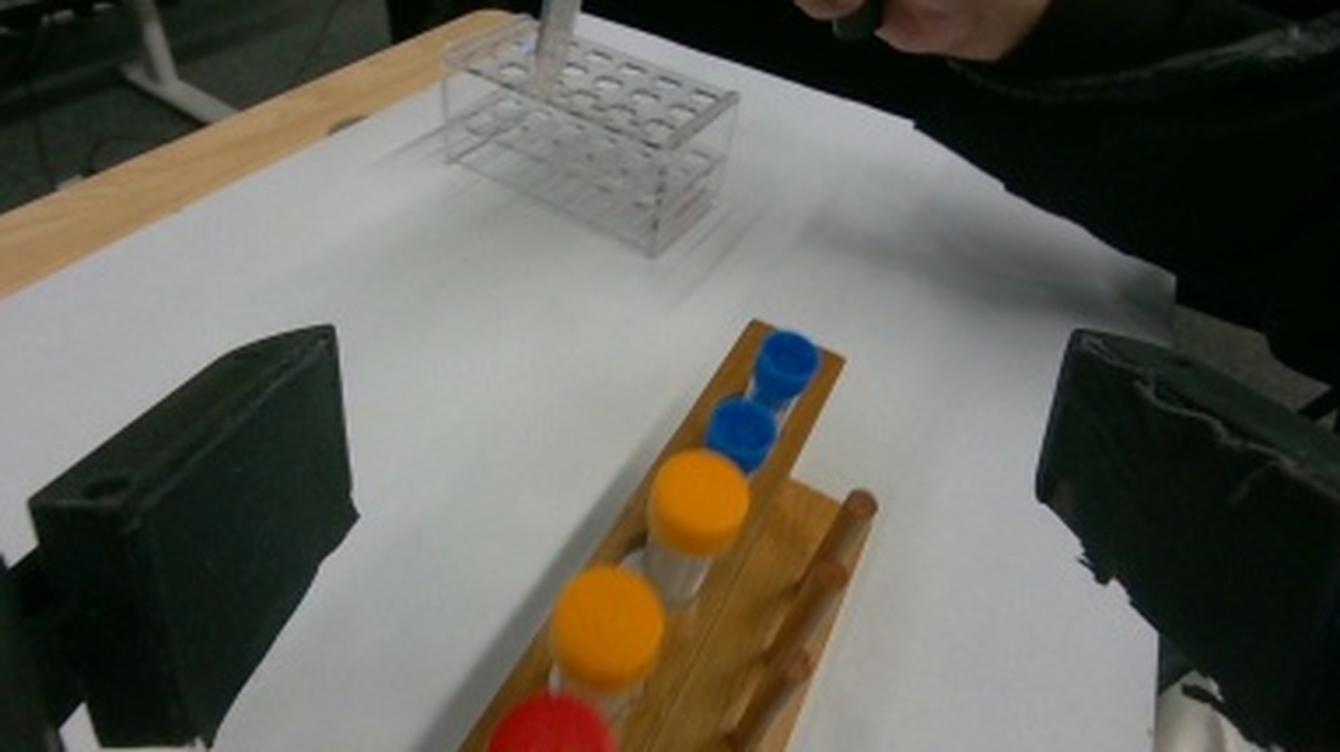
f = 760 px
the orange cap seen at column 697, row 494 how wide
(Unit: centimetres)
2.1 centimetres

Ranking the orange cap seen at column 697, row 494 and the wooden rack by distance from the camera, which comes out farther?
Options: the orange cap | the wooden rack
the wooden rack

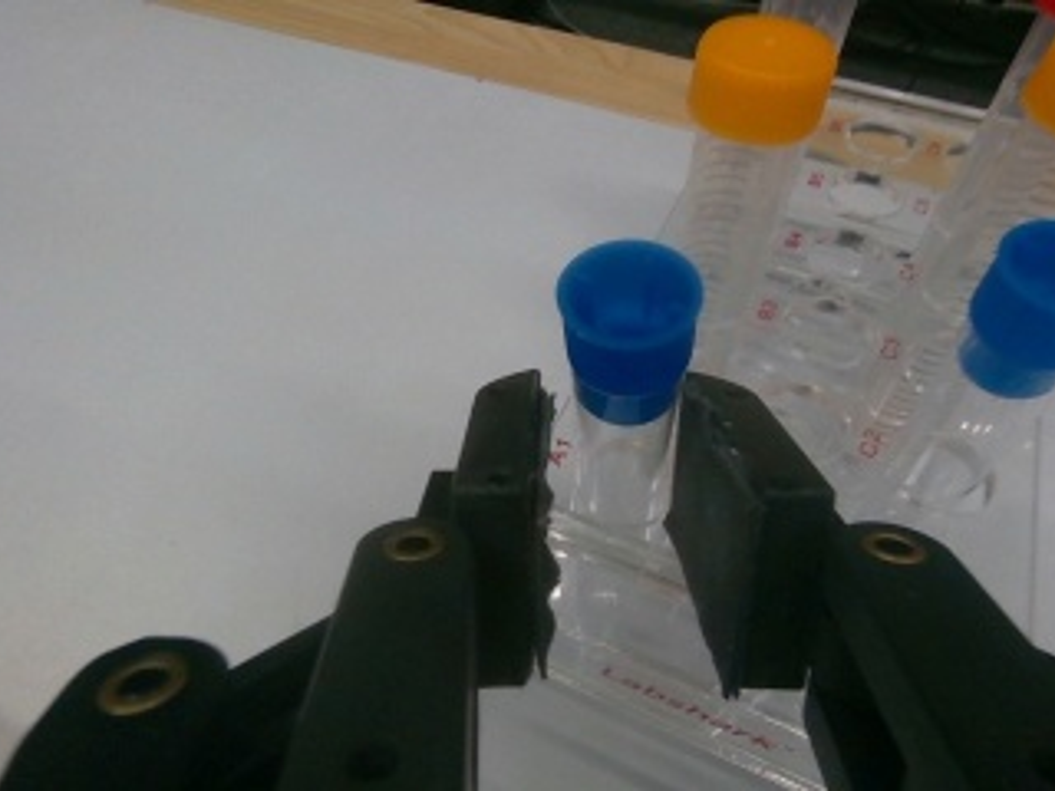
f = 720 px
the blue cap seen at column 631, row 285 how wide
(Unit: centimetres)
1.2 centimetres

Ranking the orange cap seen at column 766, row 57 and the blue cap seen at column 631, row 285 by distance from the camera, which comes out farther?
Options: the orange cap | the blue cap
the orange cap

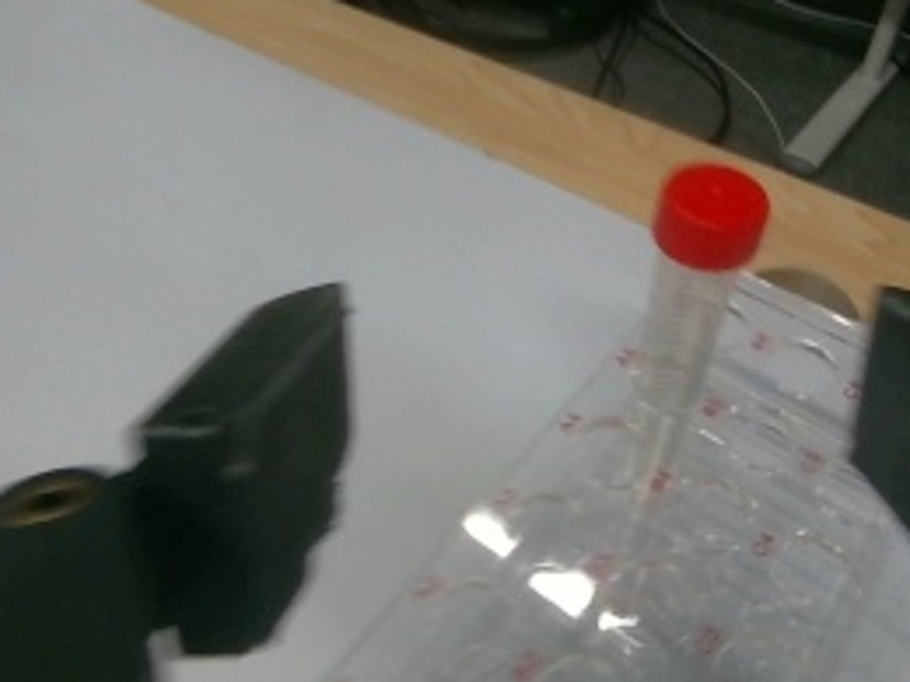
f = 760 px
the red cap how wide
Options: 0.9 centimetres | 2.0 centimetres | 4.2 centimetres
2.0 centimetres

